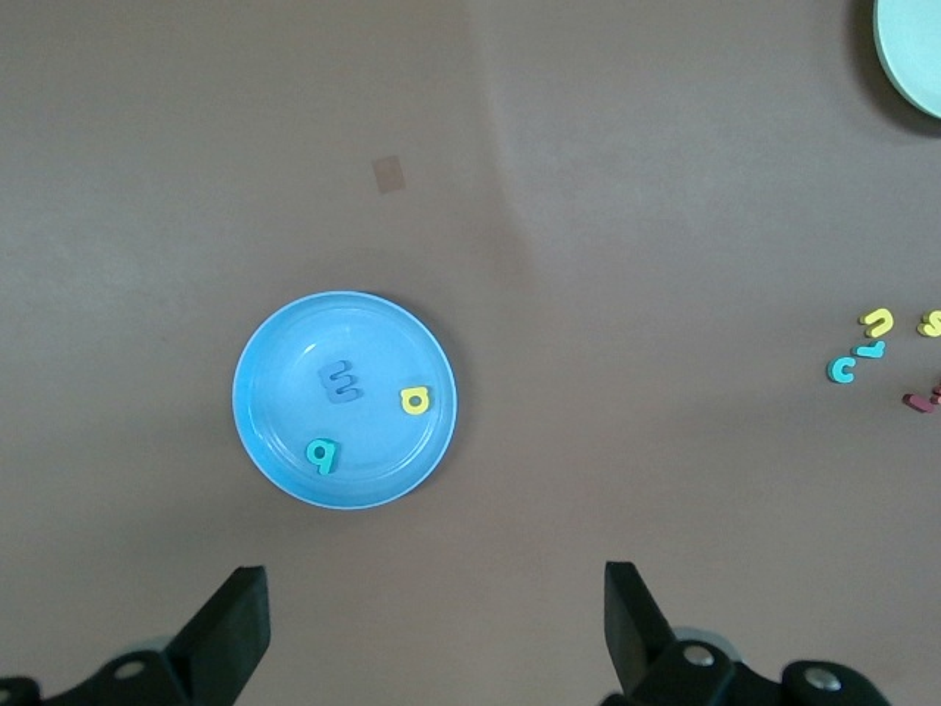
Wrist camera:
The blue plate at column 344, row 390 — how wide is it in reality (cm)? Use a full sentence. The real-world width of the blue plate at column 344, row 390 is close to 19.8 centimetres.
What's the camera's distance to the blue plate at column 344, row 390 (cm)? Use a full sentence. From the viewpoint of this photo, the blue plate at column 344, row 390 is 52.3 centimetres away.
